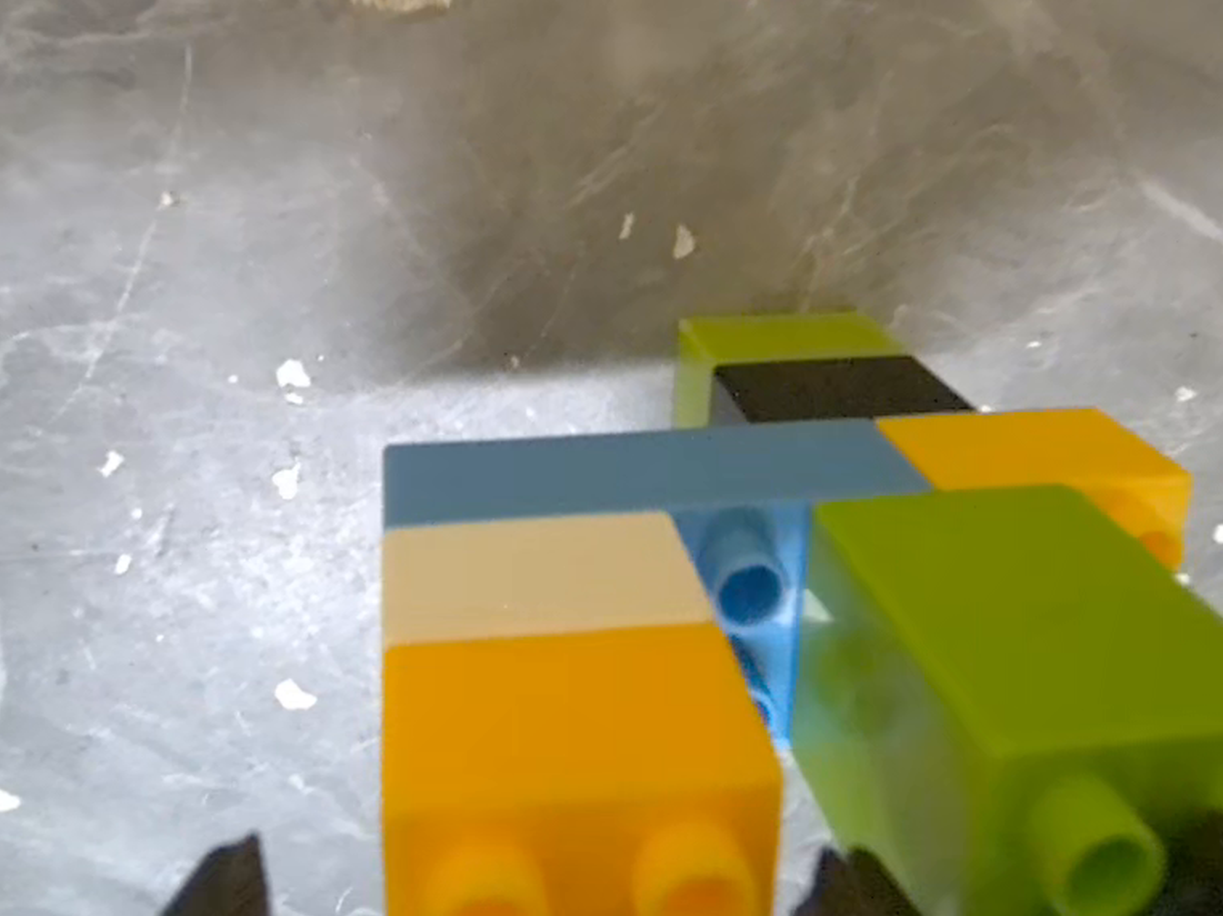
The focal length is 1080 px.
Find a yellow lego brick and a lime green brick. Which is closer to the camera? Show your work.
Yellow lego brick: at (583, 777), depth ≈ 8.8 cm
Lime green brick: at (776, 336), depth ≈ 16.8 cm
Compare the depths: 8.8 < 16.8
Answer: yellow lego brick
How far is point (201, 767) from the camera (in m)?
0.188
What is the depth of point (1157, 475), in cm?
12.9
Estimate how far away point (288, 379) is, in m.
0.169
